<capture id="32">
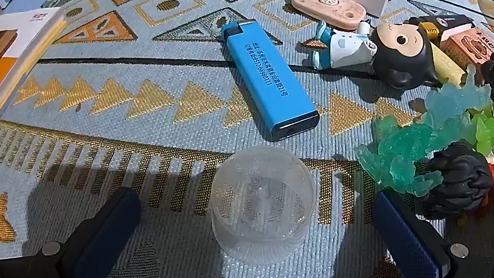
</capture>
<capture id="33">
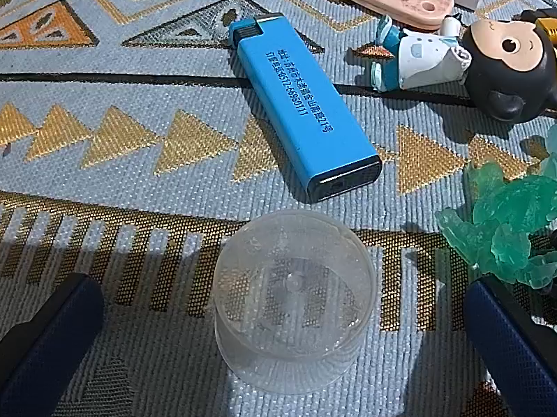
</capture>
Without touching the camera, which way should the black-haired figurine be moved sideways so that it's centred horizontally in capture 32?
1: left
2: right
1: left
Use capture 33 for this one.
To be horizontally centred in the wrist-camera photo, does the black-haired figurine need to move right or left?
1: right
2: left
2: left
